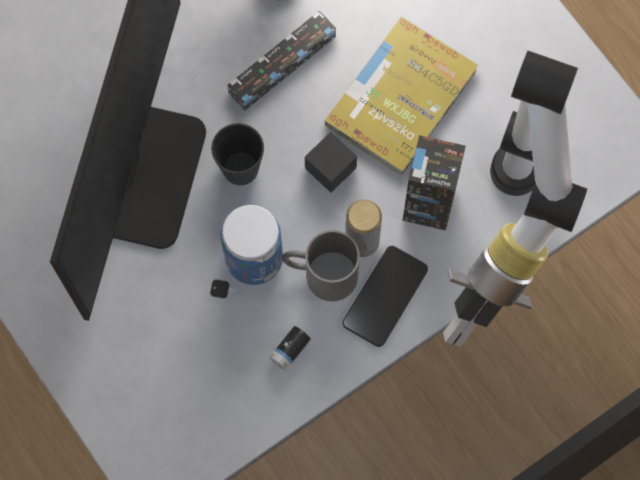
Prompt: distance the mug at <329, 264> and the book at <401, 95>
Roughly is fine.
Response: 29 cm

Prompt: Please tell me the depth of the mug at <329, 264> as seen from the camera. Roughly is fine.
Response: 258 cm

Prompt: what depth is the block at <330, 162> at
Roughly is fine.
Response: 257 cm

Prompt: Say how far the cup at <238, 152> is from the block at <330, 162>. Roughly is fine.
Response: 16 cm

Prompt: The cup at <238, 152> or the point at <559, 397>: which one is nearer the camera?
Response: the cup at <238, 152>

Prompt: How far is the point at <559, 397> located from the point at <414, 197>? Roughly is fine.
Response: 107 cm

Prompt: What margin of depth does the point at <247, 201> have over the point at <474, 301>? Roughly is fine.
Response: 36 cm

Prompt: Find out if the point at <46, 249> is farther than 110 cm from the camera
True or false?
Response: true

